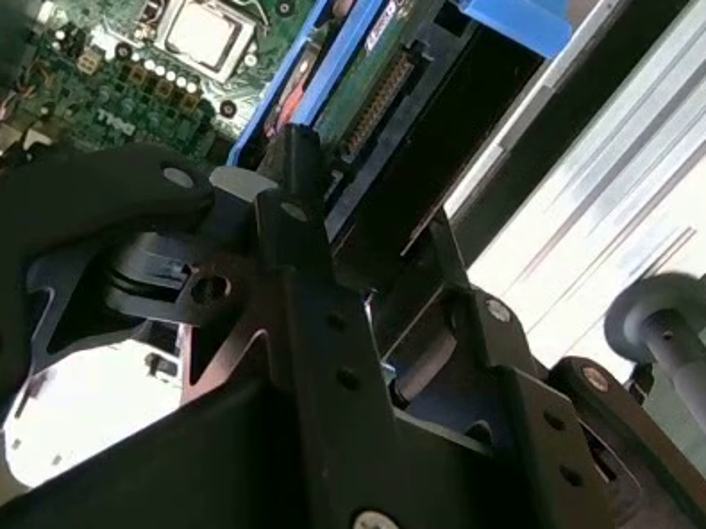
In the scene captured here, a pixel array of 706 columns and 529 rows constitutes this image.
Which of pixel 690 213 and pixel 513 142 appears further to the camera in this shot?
pixel 690 213

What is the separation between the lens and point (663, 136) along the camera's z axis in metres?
0.49

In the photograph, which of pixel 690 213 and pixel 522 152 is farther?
pixel 690 213

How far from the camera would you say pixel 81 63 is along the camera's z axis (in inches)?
16.66

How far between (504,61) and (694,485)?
74 mm

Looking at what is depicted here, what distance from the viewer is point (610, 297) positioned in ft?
1.83

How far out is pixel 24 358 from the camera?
68 mm

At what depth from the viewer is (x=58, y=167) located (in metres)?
0.10

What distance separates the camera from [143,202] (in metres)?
0.10

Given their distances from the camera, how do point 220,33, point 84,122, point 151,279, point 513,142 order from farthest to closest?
point 84,122
point 220,33
point 513,142
point 151,279

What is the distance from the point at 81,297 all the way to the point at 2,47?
1.179ft

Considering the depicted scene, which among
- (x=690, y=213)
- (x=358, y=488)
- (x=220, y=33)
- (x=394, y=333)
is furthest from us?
(x=690, y=213)

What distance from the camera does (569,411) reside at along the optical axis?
102 millimetres

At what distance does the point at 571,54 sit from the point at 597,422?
21.2 centimetres

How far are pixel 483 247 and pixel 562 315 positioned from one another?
0.864ft

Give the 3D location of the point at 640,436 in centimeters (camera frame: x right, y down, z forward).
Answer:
(4.4, 2.6, 11.2)

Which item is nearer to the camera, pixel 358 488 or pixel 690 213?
pixel 358 488

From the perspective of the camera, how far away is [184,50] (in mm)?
426

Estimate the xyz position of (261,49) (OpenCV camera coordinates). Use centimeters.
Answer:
(-5.7, -13.3, 43.1)

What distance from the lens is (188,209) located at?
0.10 metres

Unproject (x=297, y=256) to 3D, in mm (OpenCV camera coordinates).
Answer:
(-8, -1, 104)

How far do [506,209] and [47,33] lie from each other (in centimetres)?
30.4

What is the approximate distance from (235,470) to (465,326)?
0.06 metres
